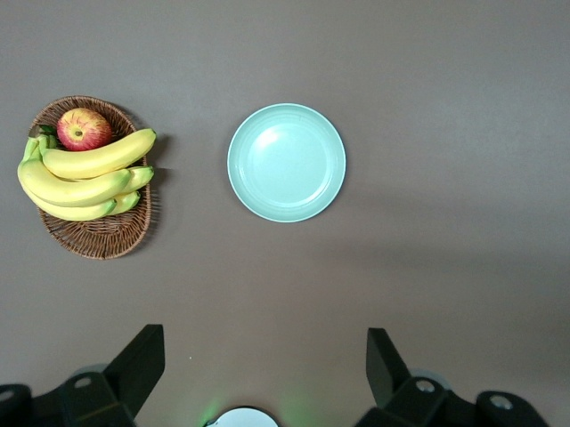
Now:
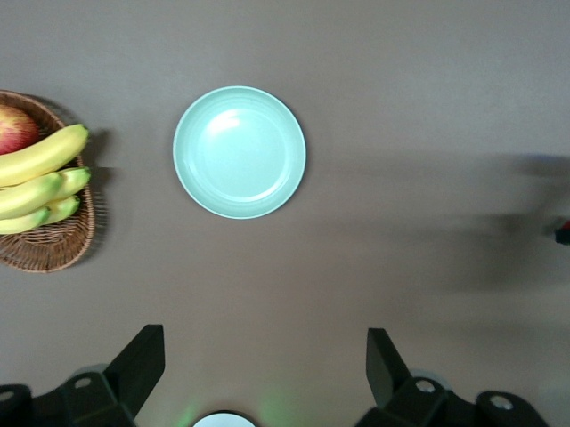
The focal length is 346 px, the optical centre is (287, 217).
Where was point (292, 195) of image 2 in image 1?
[330, 203]
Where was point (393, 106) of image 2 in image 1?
[426, 129]
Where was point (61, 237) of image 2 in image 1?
[118, 228]
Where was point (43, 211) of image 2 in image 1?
[111, 202]
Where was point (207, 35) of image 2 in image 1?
[265, 58]
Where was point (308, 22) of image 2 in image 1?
[355, 52]
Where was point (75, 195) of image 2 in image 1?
[137, 191]
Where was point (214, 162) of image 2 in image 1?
[261, 169]
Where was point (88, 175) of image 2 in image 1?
[152, 174]
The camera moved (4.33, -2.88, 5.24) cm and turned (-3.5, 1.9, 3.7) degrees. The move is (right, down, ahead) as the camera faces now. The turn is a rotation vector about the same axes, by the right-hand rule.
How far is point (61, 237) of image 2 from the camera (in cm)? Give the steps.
Match in image 1: (118, 228)
Lens distortion: small
Without the rotation = (118, 228) rotated by (3.5, -1.9, -3.7) degrees = (104, 218)
Shift in x = 104 - 61 = 43 px
Pixels from centre = 104 - 287 = -183 px
Depth = (focal length * move right - pixels from centre * move ahead) / shift = (346 * 4.33 - (-183) * 5.24) / 43 = (1498.18 - (-958.92)) / 43 = 2457.1 / 43 = 57.1 cm
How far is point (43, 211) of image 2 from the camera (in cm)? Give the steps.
Match in image 1: (111, 202)
Lens distortion: small
Without the rotation = (111, 202) rotated by (3.5, -1.9, -3.7) degrees = (94, 192)
Shift in x = 94 - 43 = 51 px
Pixels from centre = 94 - 287 = -193 px
Depth = (focal length * move right - pixels from centre * move ahead) / shift = (346 * 4.33 - (-193) * 5.24) / 51 = (1498.18 - (-1011.32)) / 51 = 2509.5 / 51 = 49.2 cm
